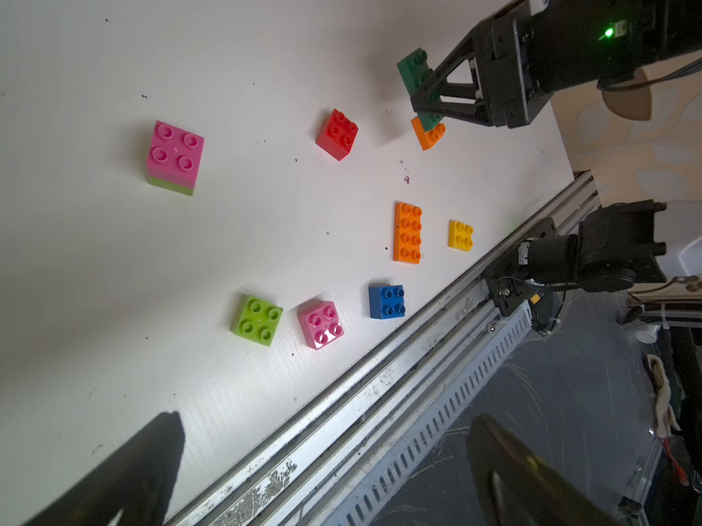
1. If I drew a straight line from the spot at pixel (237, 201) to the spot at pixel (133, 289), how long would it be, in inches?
4.0 inches
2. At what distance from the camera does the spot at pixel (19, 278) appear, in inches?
6.6 inches
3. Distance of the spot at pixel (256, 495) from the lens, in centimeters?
23.5 centimeters
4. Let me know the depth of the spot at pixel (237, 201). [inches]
9.7 inches
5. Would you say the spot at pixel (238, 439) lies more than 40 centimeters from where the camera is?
No
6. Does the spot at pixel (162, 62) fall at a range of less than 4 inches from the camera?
No
